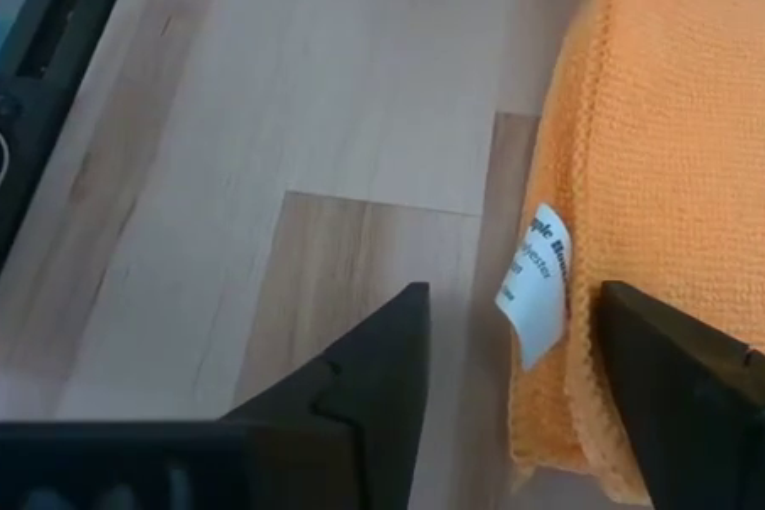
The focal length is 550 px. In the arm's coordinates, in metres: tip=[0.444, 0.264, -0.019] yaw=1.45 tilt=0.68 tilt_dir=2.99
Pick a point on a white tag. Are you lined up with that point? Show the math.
White tag: at (531, 299)
Where the gripper would land if lowered straight down: (513, 301)
Gap right in the picture ≈ 0.001 m
Gap up in the picture ≈ -0.002 m
Picture right, in the arm's axes = (cos(yaw), sin(yaw)) = (cos(1.45), sin(1.45)) = (0.121, 0.993)
Picture up, in the arm's axes = (-sin(yaw), cos(yaw)) = (-0.993, 0.121)
Move = gap right * picture right + gap up * picture up = 0.001 * (0.121, 0.993) + (-0.002) * (-0.993, 0.121) = (0.002, 0.001) m
Goal = tip + move = (0.444, 0.264) + (0.002, 0.001) = (0.446, 0.265) m
Length of the move = sqrt(0.002^2 + 0.001^2) = 0.002 m
Lined up (within 0.02 m)? 0.002 < 0.02, so yes
